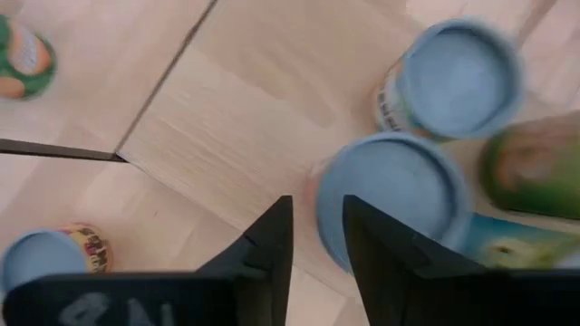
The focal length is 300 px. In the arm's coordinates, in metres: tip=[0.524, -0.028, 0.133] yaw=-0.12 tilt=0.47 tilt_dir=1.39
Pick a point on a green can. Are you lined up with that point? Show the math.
Green can: at (530, 155)
Spot straight below the gripper: (315, 212)
Gap right in the image ≈ 0.130 m
Gap up in the image ≈ 0.030 m
Image right, in the arm's axes = (cos(yaw), sin(yaw)) = (cos(-0.12), sin(-0.12)) = (0.993, -0.120)
Image up, in the arm's axes = (-sin(yaw), cos(yaw)) = (0.120, 0.993)
Move = gap right × image right + gap up × image up = 0.130 × (0.993, -0.120) + 0.030 × (0.120, 0.993) = (0.133, 0.014) m
New position = tip + move = (0.524, -0.028) + (0.133, 0.014) = (0.657, -0.014) m
Length of the move = √(0.133² + 0.014²) = 0.134 m
Lined up (within 0.02 m)? 0.134 ≥ 0.02, so no
